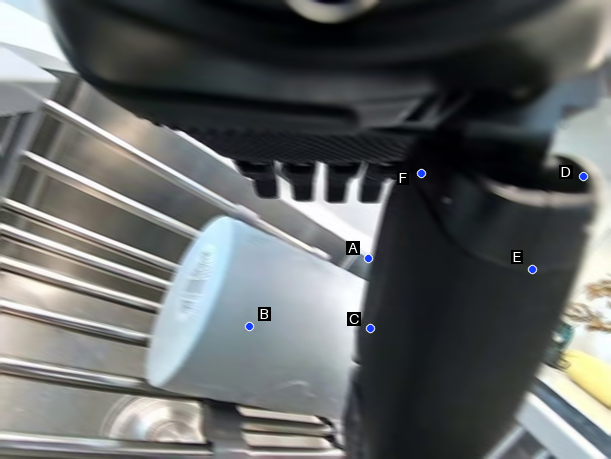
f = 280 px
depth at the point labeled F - 5 centimeters
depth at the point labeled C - 6 centimeters
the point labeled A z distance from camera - 43 centimeters
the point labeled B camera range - 10 centimeters
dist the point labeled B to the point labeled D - 10 centimeters
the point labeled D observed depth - 4 centimeters
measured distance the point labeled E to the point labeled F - 2 centimeters
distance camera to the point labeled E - 4 centimeters
